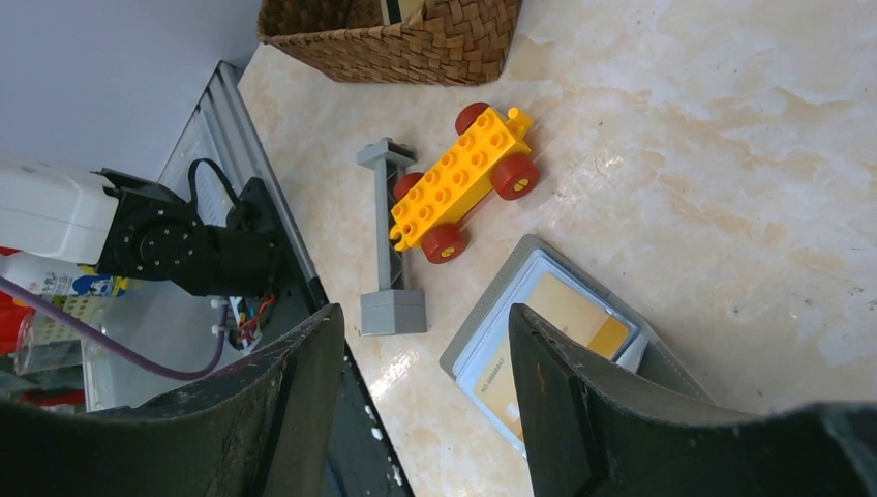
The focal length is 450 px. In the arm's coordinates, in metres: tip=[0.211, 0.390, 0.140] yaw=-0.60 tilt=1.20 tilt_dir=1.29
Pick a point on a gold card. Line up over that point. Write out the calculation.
Gold card: at (573, 311)
Spot straight below the gripper: (571, 327)
Gap right in the image ≈ 0.007 m
Gap up in the image ≈ 0.007 m
Image right, in the arm's axes = (cos(yaw), sin(yaw)) = (cos(-0.60), sin(-0.60)) = (0.825, -0.565)
Image up, in the arm's axes = (-sin(yaw), cos(yaw)) = (0.565, 0.825)
Move = gap right × image right + gap up × image up = 0.007 × (0.825, -0.565) + 0.007 × (0.565, 0.825) = (0.010, 0.002) m
New position = tip + move = (0.211, 0.390) + (0.010, 0.002) = (0.221, 0.392) m
Length of the move = √(0.010² + 0.002²) = 0.010 m
Lined up already (within 0.02 m)? 0.010 < 0.02, so yes
